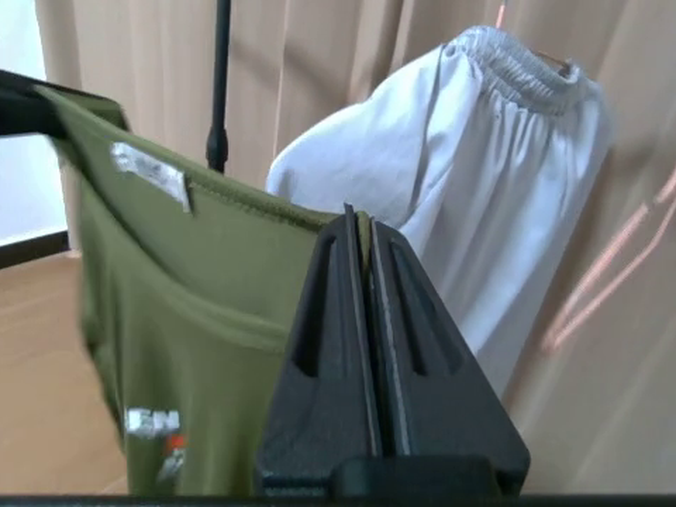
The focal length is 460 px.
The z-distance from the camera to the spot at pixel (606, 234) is 59.3 centimeters.
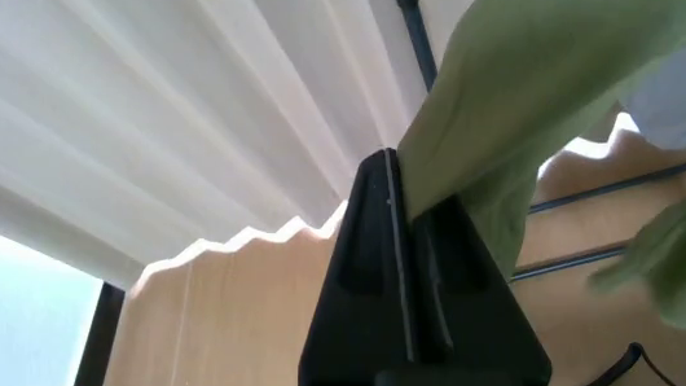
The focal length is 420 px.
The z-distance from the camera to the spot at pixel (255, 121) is 100.1 centimeters.
